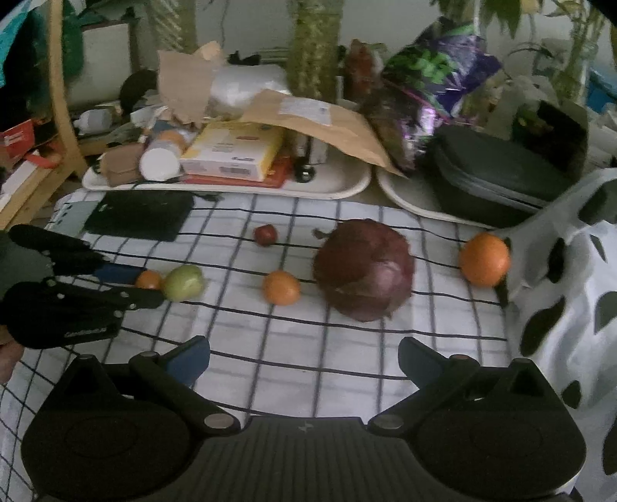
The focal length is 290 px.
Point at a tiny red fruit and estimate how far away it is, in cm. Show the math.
Location: (266, 236)
Opposite edges: (254, 239), (276, 232)
Size in the image = √((276 - 254)² + (239 - 232)²) = 23 px
Physical size ≈ 2.2 cm
Depth = focal length × physical size / size in the image = 290 × 2.2 / 23 = 27.7 cm
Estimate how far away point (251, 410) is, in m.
0.188
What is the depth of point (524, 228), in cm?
23.7
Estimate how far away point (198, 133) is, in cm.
34.9
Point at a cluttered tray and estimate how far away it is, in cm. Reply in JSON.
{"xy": [341, 178], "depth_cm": 33.3}
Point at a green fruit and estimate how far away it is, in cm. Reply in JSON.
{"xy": [185, 283], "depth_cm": 22.5}
